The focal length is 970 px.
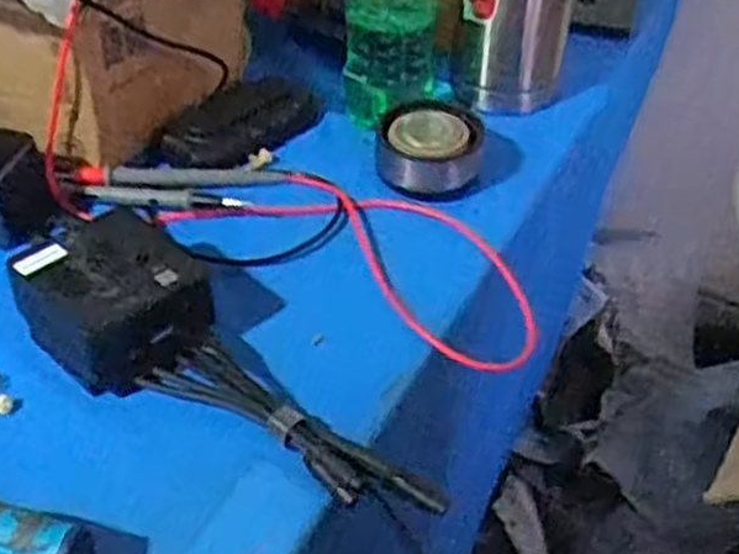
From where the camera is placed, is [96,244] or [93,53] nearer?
[96,244]

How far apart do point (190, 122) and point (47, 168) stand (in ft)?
0.309

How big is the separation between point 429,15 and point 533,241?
0.293 metres

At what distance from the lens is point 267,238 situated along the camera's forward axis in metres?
0.585

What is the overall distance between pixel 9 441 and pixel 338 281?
195mm

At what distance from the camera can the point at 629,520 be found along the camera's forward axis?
1030 millimetres

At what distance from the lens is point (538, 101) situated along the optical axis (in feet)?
2.275

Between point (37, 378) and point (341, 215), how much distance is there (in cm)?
20.2

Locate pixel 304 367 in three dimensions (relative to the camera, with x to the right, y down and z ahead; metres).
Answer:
(-0.034, 0.048, 0.509)

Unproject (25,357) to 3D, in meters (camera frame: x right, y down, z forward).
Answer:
(-0.180, 0.043, 0.509)

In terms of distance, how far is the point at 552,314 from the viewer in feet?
3.079

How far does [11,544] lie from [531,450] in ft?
2.290

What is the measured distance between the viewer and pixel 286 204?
1.984 feet

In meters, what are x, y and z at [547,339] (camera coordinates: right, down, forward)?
(0.177, 0.064, 0.960)

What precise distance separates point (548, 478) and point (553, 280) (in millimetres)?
236

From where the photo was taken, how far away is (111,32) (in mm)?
592

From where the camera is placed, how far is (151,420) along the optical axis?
18.92 inches

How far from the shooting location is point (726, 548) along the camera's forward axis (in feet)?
3.356

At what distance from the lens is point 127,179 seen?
0.606 meters
